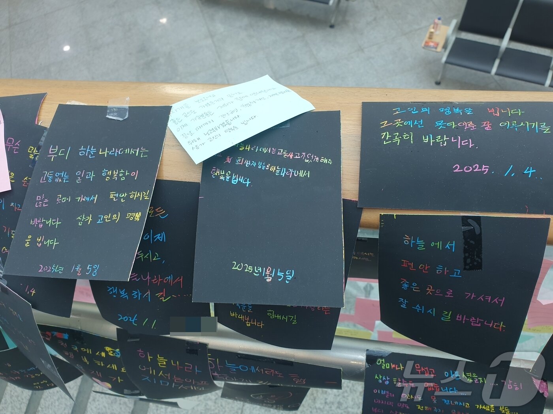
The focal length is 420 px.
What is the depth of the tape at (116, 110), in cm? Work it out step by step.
Opposite edges: (119, 98), (119, 120)
Real span ≈ 2.0 cm
Apparent span = 120 − 98 = 22 px
Depth = focal length × real span / apparent span = 420 × 2.0 / 22 = 38.2 cm
